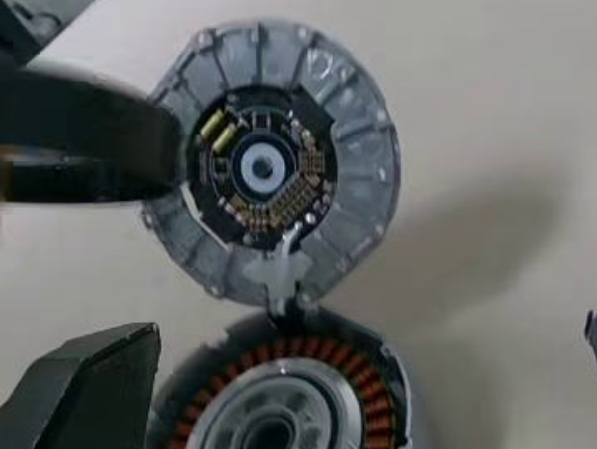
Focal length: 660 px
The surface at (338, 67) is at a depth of 8.1in.
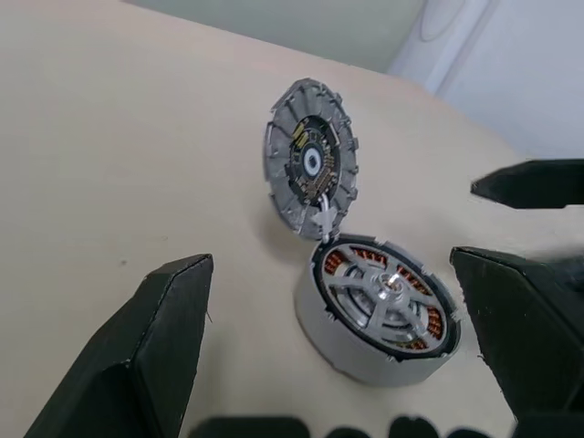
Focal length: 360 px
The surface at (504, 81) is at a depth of 36.0in.
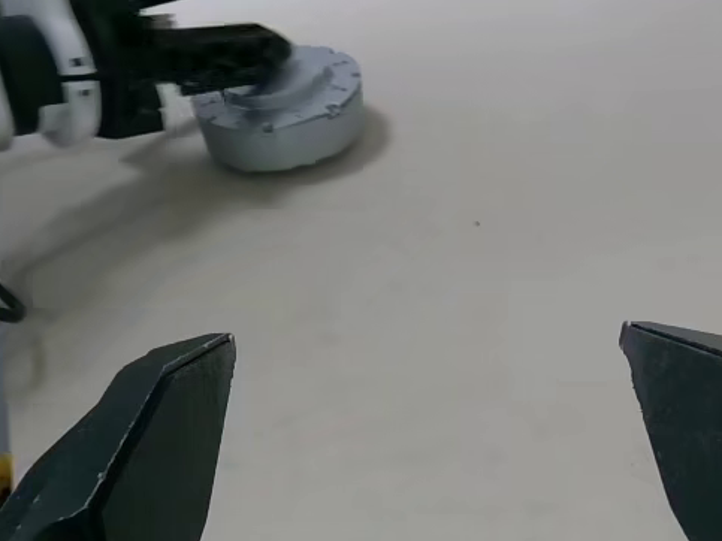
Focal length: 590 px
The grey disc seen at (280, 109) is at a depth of 12.2in.
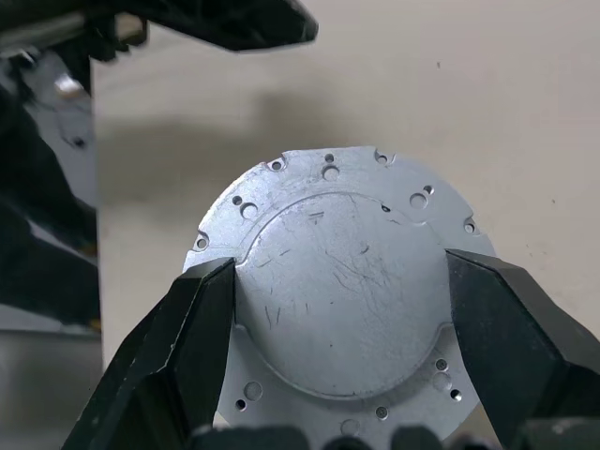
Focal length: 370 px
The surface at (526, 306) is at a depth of 2.7in.
